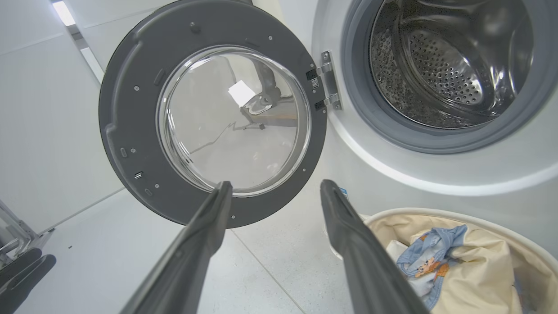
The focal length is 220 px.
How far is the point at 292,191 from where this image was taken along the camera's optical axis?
1.889 ft

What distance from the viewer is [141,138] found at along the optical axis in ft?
1.285

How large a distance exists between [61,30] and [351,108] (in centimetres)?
203.9

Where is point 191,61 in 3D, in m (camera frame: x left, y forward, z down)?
(0.162, 0.403, -0.175)

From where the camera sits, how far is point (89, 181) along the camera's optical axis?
1.777 m

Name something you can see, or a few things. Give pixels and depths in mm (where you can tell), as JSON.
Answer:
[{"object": "washing machine", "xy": [439, 168], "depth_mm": 452}, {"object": "clothes", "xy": [430, 259], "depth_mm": 374}, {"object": "basket", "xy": [543, 263]}]

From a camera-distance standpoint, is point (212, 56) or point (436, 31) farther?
point (436, 31)

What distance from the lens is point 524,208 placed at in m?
0.341

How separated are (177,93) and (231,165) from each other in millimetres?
177

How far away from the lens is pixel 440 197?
18.08 inches

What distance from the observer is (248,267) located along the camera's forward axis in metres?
0.759

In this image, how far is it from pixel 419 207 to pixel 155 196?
568 mm

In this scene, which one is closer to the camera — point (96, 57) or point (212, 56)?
point (212, 56)

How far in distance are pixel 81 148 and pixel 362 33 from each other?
2.117m

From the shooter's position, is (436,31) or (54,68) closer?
(436,31)

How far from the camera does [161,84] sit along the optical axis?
390 mm

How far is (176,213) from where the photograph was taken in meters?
0.448

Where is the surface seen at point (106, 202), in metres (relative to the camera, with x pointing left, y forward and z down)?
(1.546, 1.953, 0.413)
